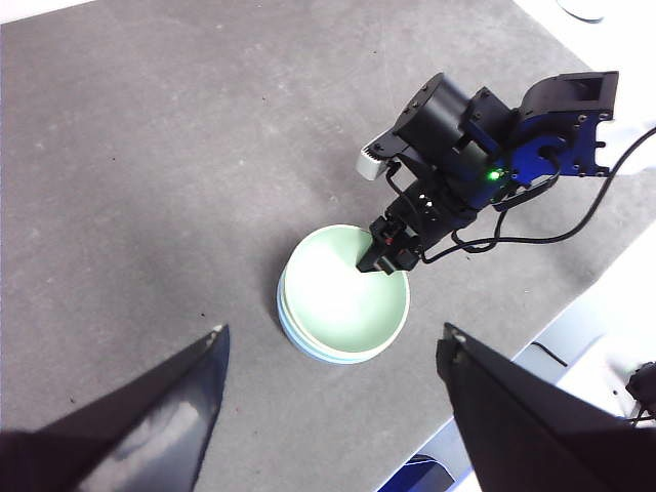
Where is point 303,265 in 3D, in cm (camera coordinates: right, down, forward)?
(-3.6, 2.2, 52.4)

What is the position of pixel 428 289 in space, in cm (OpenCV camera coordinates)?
(12.1, 5.6, 60.4)

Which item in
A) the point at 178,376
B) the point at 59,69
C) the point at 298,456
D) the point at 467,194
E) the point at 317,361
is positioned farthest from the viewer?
the point at 59,69

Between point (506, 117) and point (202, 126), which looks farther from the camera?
point (202, 126)

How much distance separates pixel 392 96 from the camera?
769 millimetres

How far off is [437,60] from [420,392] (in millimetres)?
593

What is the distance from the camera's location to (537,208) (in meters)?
0.71

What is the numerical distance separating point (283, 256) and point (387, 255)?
0.15 metres

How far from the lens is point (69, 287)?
1.682 feet

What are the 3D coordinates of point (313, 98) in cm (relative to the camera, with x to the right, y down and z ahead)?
(-3.5, -23.2, 73.0)

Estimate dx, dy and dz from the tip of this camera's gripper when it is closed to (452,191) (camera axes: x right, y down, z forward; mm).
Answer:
(104, -76, 281)

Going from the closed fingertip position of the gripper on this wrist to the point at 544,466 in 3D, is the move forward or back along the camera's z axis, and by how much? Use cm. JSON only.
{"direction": "back", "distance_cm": 5.2}

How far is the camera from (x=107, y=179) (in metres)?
0.59

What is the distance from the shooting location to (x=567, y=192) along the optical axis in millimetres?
743

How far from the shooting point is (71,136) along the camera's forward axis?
1.989 ft

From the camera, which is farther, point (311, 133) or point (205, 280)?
point (311, 133)

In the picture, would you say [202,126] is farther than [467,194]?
Yes

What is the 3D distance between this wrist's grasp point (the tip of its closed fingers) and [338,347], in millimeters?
359

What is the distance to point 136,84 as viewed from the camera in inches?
26.41

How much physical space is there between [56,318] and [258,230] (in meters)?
0.24

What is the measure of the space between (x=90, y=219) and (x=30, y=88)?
230 millimetres

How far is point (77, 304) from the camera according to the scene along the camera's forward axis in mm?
506

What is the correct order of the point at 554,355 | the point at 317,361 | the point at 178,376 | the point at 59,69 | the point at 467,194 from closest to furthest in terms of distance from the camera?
1. the point at 178,376
2. the point at 467,194
3. the point at 317,361
4. the point at 59,69
5. the point at 554,355

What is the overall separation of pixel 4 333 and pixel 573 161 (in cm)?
55.7

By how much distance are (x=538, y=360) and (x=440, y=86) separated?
1.33m

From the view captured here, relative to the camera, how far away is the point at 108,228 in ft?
1.82

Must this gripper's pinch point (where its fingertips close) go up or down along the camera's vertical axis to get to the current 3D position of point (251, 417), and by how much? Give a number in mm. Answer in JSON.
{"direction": "down", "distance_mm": 151}
